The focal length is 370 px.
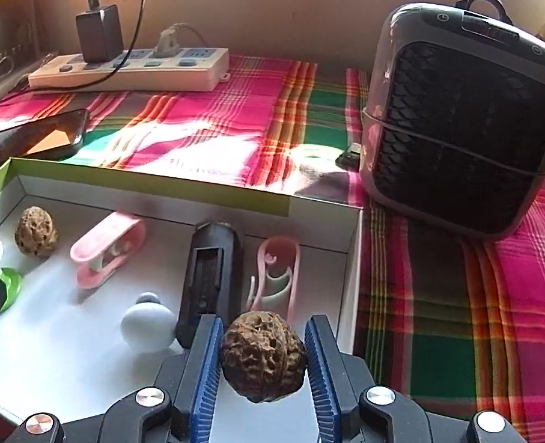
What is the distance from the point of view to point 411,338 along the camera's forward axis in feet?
0.560

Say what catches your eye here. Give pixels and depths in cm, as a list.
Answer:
- white knob (145,319): 14.7 cm
- pink clip (110,247): 18.6 cm
- white shallow box (35,359): 14.9 cm
- black cylinder (211,275): 16.7 cm
- grey heater (467,113): 16.8 cm
- walnut (36,232): 18.0 cm

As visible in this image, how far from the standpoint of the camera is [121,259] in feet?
0.621

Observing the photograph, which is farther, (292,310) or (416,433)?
(292,310)

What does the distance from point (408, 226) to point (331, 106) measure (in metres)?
0.170

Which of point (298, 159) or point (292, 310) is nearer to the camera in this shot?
point (292, 310)

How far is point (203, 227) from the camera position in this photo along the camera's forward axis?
0.186 meters

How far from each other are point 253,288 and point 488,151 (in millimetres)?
142

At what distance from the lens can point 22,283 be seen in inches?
7.09

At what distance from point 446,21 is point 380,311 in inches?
6.04

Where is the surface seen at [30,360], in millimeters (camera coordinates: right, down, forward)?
(-121, 70, 148)

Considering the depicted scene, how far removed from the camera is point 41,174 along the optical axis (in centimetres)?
21.6

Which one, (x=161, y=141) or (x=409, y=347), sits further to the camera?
(x=161, y=141)

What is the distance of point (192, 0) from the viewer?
0.441 meters

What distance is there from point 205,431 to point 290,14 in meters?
0.476

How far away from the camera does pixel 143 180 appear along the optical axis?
0.655 feet

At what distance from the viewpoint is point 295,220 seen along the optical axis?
19.5 cm

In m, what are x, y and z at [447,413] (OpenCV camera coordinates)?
(0.082, 0.088, 0.141)
